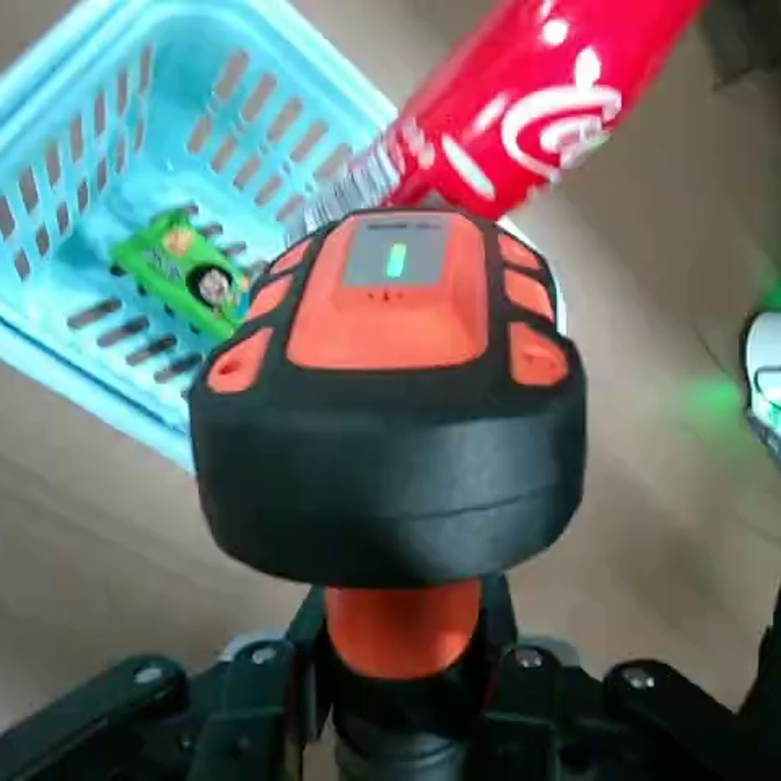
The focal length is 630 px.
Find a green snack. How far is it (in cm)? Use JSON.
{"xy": [173, 261], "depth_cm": 44.1}
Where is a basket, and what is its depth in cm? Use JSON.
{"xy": [150, 106], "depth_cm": 39.7}
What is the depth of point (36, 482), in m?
0.41
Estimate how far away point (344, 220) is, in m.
0.14
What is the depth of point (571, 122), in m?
0.17
